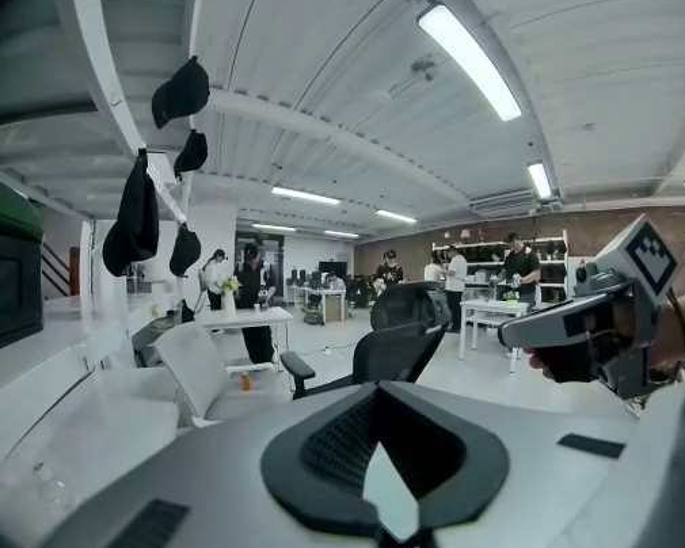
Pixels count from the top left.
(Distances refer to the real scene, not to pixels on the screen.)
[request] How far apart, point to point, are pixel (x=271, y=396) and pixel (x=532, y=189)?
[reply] About 15.8 ft
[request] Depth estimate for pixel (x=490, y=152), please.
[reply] About 7.2 ft
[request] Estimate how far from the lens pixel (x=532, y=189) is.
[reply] About 8.8 ft
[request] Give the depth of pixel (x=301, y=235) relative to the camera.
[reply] About 17.9 ft
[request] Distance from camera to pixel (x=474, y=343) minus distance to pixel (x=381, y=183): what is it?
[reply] About -3.1 ft
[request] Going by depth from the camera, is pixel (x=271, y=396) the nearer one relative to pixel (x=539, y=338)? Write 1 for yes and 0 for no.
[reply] 0
